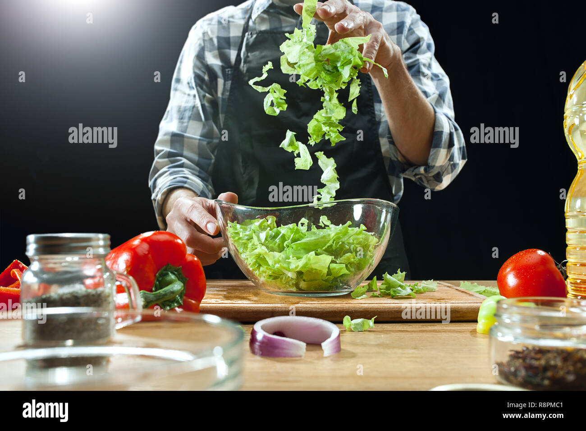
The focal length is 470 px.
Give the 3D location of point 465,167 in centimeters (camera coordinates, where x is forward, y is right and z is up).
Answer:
(276, 100, 28)

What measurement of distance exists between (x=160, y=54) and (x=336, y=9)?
74.3 inches

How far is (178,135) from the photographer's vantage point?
6.85 feet

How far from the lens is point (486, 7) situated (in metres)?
2.73

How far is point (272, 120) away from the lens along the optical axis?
2131 mm

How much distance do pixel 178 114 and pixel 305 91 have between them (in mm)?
584

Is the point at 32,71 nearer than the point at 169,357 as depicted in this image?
No

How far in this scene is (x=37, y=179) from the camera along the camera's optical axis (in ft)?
9.47

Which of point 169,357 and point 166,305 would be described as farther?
point 166,305

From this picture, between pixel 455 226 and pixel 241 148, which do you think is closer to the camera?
pixel 241 148

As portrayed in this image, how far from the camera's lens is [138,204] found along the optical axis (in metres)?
2.82

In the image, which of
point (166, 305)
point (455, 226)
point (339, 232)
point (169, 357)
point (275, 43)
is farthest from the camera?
point (455, 226)

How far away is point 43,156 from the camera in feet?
9.48

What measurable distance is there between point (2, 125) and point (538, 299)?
125 inches

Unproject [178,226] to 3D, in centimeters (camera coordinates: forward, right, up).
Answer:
(160, -39, -4)

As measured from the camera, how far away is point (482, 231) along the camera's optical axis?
2738 mm

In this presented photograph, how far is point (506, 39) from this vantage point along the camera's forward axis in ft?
9.01

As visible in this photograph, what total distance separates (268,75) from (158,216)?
81cm

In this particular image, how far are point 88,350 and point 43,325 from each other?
8 cm

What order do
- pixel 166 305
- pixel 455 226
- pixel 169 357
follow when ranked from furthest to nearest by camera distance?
pixel 455 226, pixel 166 305, pixel 169 357

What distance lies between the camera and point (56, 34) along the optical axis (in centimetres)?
290

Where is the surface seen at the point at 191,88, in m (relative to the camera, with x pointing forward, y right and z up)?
(2.15, -0.46, 0.58)

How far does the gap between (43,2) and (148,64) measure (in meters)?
0.77
